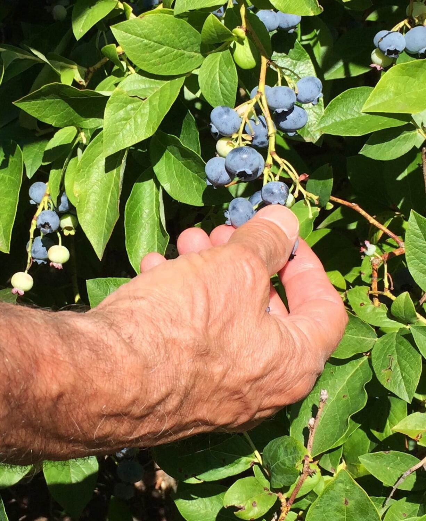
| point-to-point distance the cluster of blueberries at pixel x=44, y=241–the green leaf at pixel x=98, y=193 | 7 centimetres |
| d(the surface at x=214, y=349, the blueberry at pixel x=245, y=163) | 9 centimetres |
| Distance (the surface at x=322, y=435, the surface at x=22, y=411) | 18 centimetres |
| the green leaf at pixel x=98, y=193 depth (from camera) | 47 centimetres |
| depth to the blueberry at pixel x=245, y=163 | 41 centimetres |
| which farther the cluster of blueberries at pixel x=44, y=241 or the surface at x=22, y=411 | the cluster of blueberries at pixel x=44, y=241 |
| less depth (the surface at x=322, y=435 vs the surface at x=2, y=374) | the surface at x=2, y=374 |
